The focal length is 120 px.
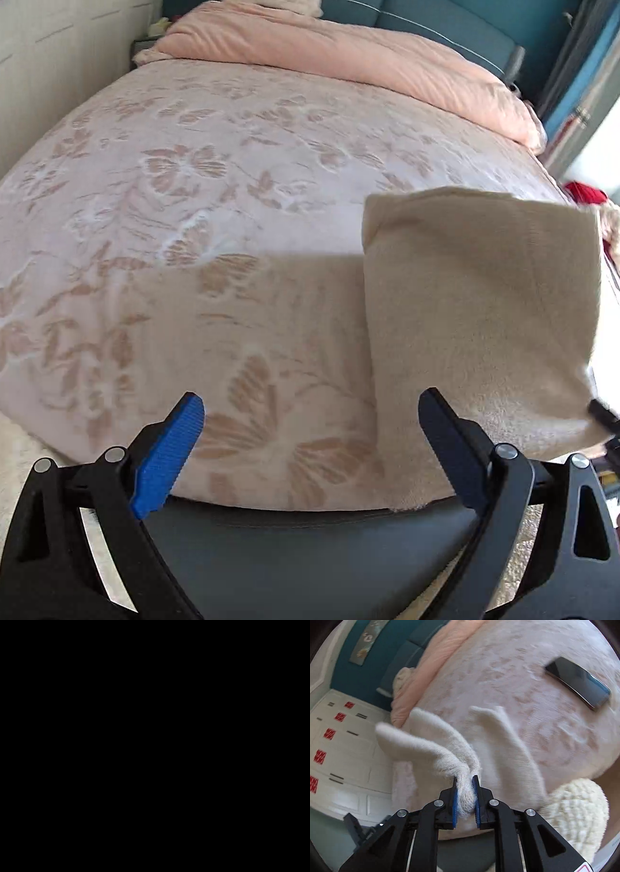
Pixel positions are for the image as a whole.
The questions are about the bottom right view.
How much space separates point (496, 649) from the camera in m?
0.353

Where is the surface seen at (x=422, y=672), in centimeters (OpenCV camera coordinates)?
(-36.7, -66.3, 82.5)

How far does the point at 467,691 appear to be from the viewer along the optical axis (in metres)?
0.390

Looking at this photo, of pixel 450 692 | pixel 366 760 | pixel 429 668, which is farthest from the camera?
pixel 366 760

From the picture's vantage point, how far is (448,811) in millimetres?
72

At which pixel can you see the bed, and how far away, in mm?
[533,740], 184 mm

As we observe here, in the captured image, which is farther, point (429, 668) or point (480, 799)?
point (429, 668)

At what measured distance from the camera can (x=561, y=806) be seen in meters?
0.111

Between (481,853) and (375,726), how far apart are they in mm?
2179

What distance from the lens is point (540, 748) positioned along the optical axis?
0.557ft

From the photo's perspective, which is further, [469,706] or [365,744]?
[365,744]

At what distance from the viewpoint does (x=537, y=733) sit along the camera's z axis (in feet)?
0.590

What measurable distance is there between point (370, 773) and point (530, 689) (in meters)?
1.693

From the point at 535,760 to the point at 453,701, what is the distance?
373mm

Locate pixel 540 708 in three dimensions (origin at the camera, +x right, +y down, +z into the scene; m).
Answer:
(0.141, -0.080, 0.184)

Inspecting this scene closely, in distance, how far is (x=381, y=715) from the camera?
1.783 metres

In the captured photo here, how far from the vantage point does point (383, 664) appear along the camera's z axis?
47.15 inches

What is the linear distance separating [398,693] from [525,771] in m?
1.526
